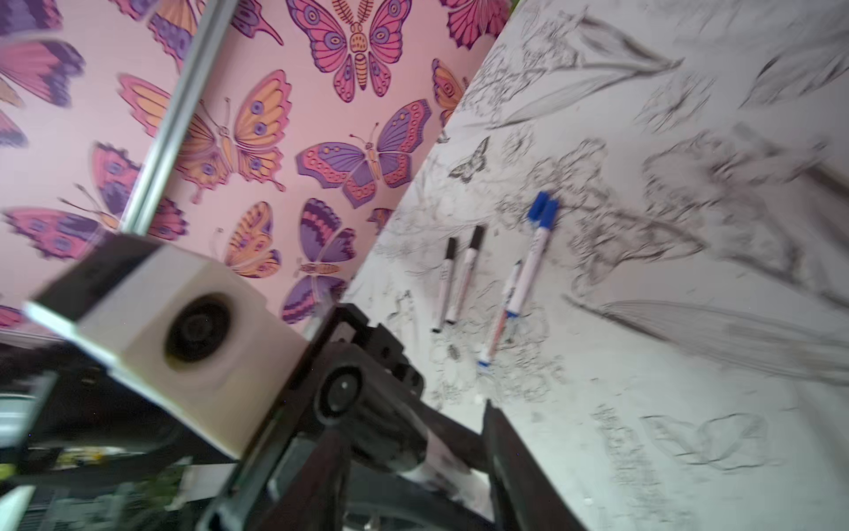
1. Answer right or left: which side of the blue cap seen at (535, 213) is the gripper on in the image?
left
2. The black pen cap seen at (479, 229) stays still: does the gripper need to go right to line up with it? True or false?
true
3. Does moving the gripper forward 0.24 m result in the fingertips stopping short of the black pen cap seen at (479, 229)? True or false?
true
